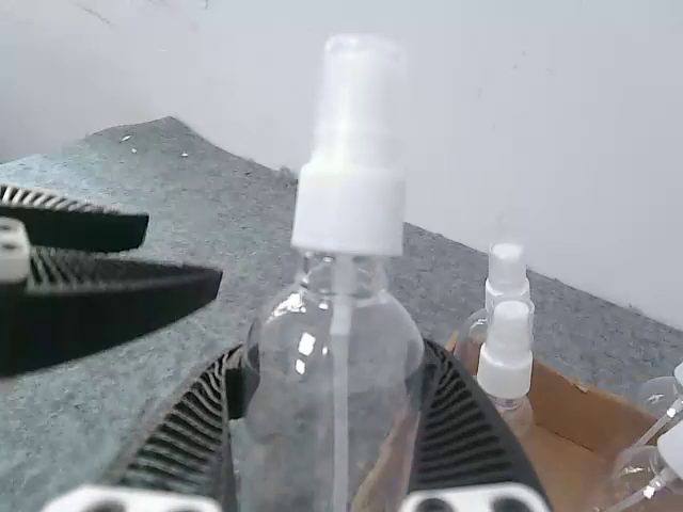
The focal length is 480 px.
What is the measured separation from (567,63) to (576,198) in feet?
0.454

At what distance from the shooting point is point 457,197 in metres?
0.596

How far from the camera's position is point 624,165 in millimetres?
479

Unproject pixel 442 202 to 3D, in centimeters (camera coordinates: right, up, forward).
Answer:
(11.6, 7.0, 61.2)

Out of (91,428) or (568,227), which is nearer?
(91,428)

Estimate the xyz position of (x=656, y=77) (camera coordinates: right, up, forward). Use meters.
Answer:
(0.278, 0.164, 0.438)

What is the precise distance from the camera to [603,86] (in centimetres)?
46.4

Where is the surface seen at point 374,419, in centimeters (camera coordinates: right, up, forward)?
(0.5, -3.8, 11.3)

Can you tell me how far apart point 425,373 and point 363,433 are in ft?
0.068

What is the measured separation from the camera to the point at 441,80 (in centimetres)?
54.6

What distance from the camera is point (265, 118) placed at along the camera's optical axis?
2.364 feet

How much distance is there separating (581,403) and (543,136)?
0.926ft

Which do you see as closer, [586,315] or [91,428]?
[91,428]

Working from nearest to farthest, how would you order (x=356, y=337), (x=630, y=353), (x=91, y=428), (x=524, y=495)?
(x=524, y=495) < (x=356, y=337) < (x=91, y=428) < (x=630, y=353)

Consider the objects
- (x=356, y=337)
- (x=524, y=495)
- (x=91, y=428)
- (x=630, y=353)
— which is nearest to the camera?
(x=524, y=495)

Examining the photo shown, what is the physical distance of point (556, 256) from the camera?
1.836 feet

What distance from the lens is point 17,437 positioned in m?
0.337

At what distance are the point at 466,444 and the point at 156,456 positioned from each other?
5.6 centimetres

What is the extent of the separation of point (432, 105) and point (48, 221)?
474mm

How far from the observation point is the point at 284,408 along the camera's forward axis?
0.111m

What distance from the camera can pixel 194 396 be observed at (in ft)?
0.335

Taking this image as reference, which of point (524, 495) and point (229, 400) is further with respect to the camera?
point (229, 400)
